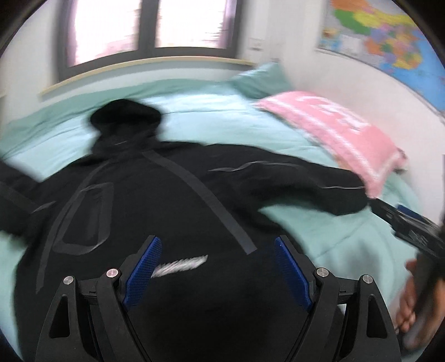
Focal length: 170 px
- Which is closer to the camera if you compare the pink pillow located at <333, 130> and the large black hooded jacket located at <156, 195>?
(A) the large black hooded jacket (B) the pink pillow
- (A)
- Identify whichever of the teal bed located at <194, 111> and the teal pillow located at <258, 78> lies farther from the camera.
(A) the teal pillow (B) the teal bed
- (A)
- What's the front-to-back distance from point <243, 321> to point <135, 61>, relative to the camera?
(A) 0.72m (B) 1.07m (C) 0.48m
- (C)
